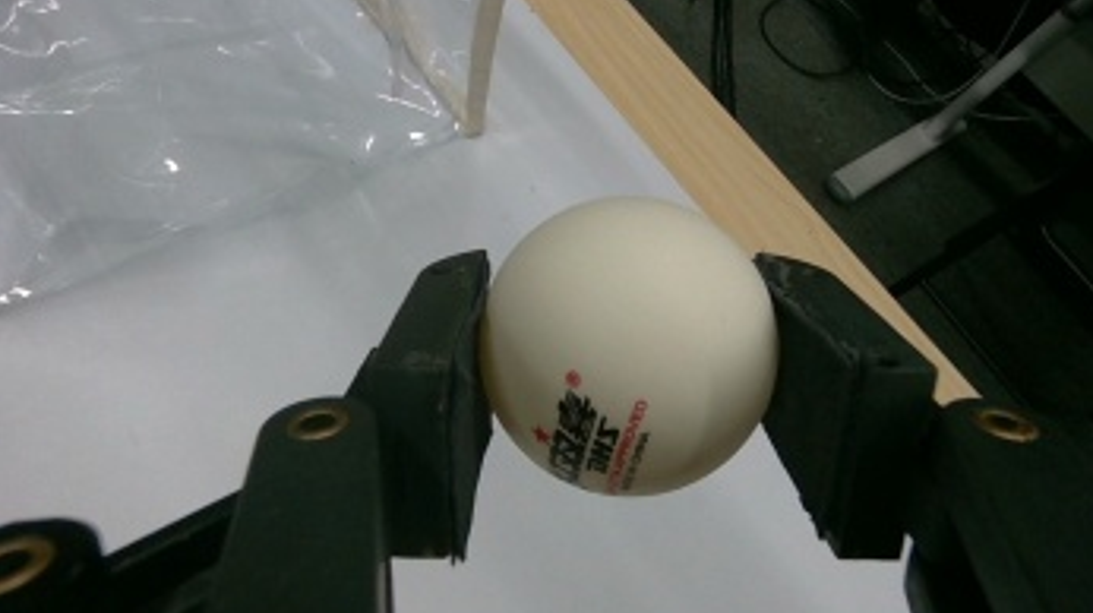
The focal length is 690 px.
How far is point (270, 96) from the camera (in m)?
0.354
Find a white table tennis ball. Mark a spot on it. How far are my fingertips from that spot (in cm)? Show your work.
Where the fingertips would meet: at (618, 308), depth ≈ 11.2 cm
White table tennis ball: at (627, 323), depth ≈ 7.6 cm
Ahead = object depth − fingertip depth = 7.6 − 11.2 = -3.6 cm
Right of the fingertips ≈ -0.2 cm
Down from the fingertips ≈ 0.0 cm
Straight-line distance = √(ahead² + right² + down²) = √((-3.6)² + (-0.2)² + 0.0²) = 3.6 cm
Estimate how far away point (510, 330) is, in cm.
8.1
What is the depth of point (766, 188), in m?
0.456
